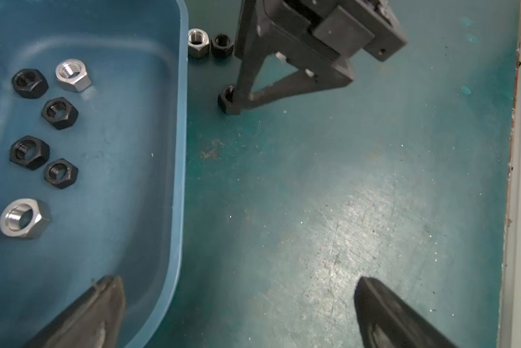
Query: Is the black nut at 60,113 left or right of the gripper, and by how much?
(a) 145mm to the right
(b) 145mm to the left
Result: (b)
Query: How far apart are the jaw tips and the dark nut at 60,172?
(a) 164mm
(b) 481mm
(c) 235mm
(d) 336mm
Result: (a)
Query: how far left-right is the silver nut at 13,226 relative to the hand
(a) 150mm to the left
(b) 150mm to the right
Result: (a)
Query: how far is the silver nut at 13,226 in front of gripper along the direction its pointing
(a) 63mm
(b) 41mm
(c) 98mm
Result: (a)
Query: By how much should the gripper move forward to bring its tips level with the black nut at 60,113?
(a) 85mm
(b) 55mm
(c) 130mm
Result: (c)
